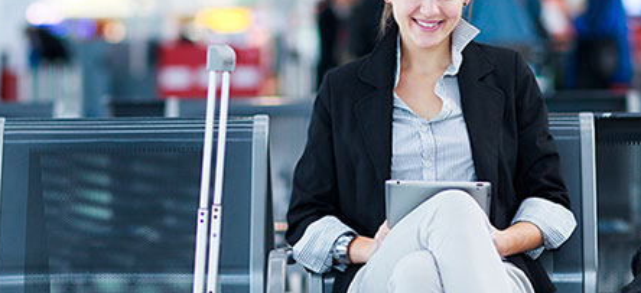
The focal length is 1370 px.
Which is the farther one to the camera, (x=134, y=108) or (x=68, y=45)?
(x=68, y=45)

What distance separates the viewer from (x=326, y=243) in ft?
11.7

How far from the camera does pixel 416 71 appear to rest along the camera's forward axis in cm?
381

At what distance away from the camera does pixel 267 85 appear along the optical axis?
65.9 ft

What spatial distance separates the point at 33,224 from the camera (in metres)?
3.88

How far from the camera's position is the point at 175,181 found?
3.92 m

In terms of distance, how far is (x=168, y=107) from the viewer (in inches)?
235

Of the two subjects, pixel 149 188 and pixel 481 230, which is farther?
pixel 149 188

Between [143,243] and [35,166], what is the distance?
15.0 inches

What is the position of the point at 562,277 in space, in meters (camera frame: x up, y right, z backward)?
(-0.37, 0.68, -3.85)

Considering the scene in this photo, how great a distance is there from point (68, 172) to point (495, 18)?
16.4 ft

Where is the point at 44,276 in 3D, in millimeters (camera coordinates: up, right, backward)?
(-369, -785, -3863)

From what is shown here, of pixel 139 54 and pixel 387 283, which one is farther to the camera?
pixel 139 54

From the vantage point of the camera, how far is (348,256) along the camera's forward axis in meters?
3.57

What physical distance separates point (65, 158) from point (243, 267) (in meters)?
0.60

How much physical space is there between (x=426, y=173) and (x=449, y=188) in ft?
1.01

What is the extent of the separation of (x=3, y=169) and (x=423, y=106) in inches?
47.5

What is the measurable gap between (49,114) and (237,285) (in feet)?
7.76

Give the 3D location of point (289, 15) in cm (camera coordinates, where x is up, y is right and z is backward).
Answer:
(177, -42, -1841)

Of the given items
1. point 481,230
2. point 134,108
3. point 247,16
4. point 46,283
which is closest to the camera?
point 481,230

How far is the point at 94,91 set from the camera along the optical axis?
1702 centimetres

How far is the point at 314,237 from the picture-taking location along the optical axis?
3597 mm

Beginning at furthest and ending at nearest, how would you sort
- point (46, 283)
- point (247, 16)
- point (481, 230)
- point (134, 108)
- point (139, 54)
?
point (247, 16)
point (139, 54)
point (134, 108)
point (46, 283)
point (481, 230)
